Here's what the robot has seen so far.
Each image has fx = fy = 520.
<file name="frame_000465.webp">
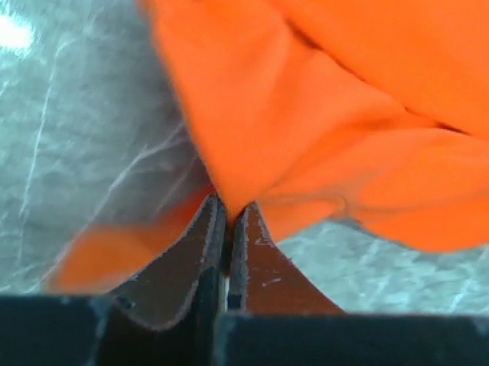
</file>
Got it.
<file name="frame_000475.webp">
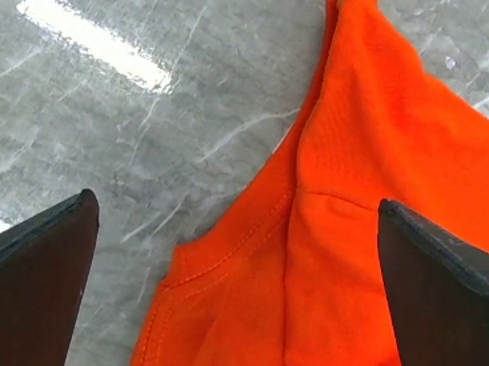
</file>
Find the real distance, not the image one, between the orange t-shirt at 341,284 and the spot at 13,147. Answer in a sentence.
Between the orange t-shirt at 341,284 and the spot at 13,147, the distance is 184 mm.
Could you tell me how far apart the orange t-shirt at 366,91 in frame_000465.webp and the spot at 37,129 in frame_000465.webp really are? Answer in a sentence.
The segment joining the orange t-shirt at 366,91 in frame_000465.webp and the spot at 37,129 in frame_000465.webp has a length of 193 mm.
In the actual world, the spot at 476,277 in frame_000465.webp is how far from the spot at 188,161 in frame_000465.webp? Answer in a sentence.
A string stretched from the spot at 476,277 in frame_000465.webp to the spot at 188,161 in frame_000465.webp would measure 282 mm.
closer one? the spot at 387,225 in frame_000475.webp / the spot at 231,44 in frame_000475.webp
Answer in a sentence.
Of the two, the spot at 387,225 in frame_000475.webp and the spot at 231,44 in frame_000475.webp, the one nearest the camera is the spot at 387,225 in frame_000475.webp.
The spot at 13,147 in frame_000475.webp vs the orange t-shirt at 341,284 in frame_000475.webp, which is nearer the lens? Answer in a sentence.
Between the orange t-shirt at 341,284 in frame_000475.webp and the spot at 13,147 in frame_000475.webp, the nearer to the camera turns out to be the spot at 13,147 in frame_000475.webp.
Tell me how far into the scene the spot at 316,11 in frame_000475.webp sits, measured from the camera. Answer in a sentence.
From where the picture was taken, the spot at 316,11 in frame_000475.webp is about 276 mm away.
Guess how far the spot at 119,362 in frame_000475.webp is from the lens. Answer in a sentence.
Seen from the camera, the spot at 119,362 in frame_000475.webp lies at a depth of 277 mm.
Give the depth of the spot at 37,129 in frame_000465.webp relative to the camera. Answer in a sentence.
The camera's distance to the spot at 37,129 in frame_000465.webp comes out to 280 mm.
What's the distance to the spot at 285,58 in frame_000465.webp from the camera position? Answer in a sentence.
The spot at 285,58 in frame_000465.webp has a depth from the camera of 294 mm.
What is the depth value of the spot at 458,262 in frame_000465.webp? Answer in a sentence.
In camera coordinates, the spot at 458,262 in frame_000465.webp has a depth of 435 mm.
